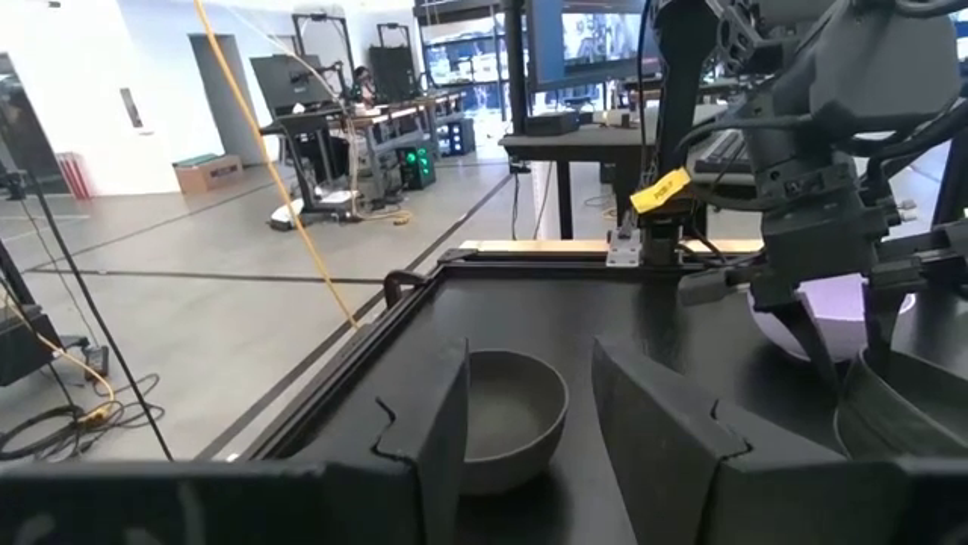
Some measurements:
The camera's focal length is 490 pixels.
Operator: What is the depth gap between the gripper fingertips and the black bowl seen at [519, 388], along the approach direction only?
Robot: 308 mm
